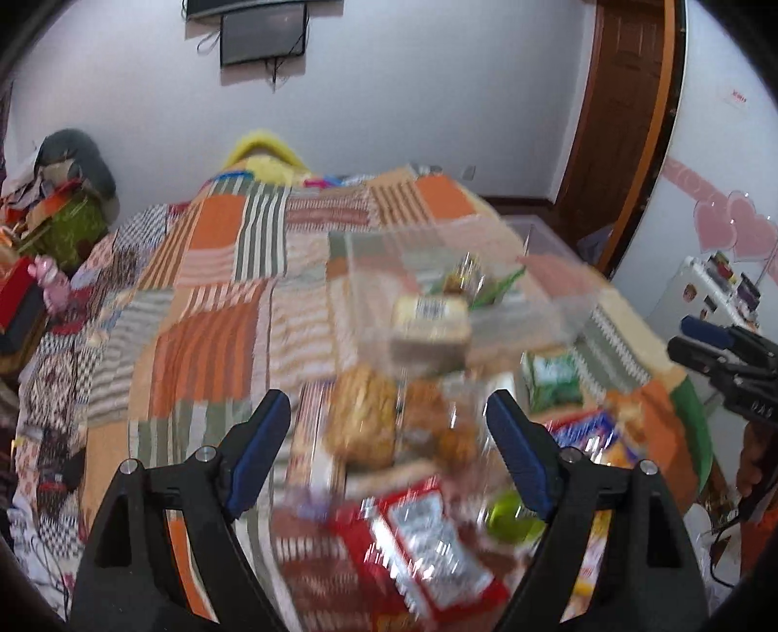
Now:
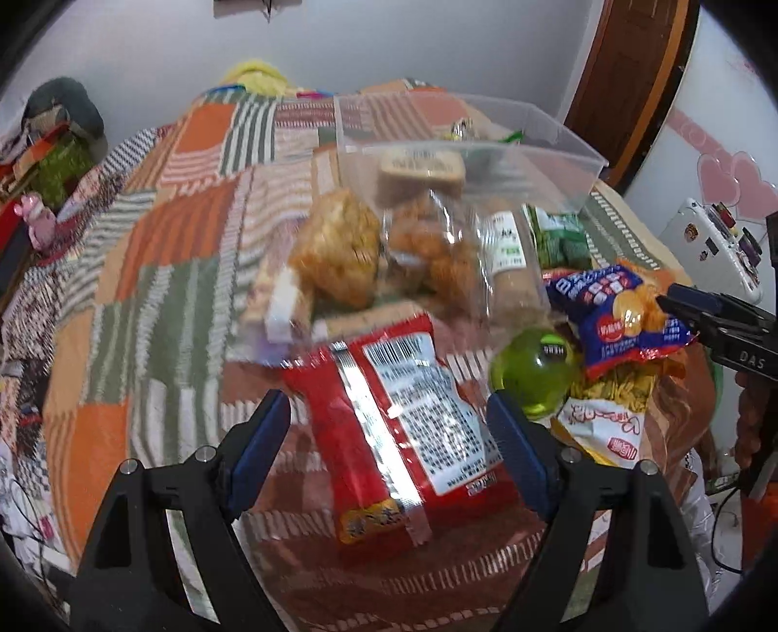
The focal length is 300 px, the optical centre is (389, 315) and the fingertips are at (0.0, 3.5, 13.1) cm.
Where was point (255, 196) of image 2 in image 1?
[276, 332]
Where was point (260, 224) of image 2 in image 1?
[285, 370]
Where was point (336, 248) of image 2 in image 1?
[363, 438]
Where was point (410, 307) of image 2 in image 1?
[422, 467]
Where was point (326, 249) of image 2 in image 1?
[355, 441]
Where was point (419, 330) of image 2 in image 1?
[431, 493]
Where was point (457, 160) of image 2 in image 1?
[464, 319]
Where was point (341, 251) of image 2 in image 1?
[367, 439]
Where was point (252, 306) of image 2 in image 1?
[295, 472]
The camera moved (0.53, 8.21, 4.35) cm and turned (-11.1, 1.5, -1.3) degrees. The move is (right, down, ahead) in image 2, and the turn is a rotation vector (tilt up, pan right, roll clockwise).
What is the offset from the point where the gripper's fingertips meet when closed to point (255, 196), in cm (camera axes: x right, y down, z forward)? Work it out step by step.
In image 1: (276, 332)
Lens distortion: too large to triangulate
Depth ≈ 28.0 cm
Right of the camera ≈ -14.4 cm
Down from the camera ≈ -12.7 cm
Offset = (right, down, depth) - fingertips = (-14.4, -12.7, 28.0) - (0.0, 3.5, 13.1) = (-14.4, -16.2, 14.9) cm
Would the fingertips close on that exact spot? no
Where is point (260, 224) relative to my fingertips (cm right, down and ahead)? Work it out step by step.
In image 1: (285, 370)
Lens distortion: too large to triangulate
Depth ≈ 25.4 cm
Right of the camera ≈ -12.2 cm
Down from the camera ≈ -8.5 cm
Offset = (right, down, depth) - fingertips = (-12.2, -8.5, 25.4) - (0.0, 3.5, 13.1) = (-12.2, -12.0, 12.3) cm
Would the fingertips close on that exact spot? no
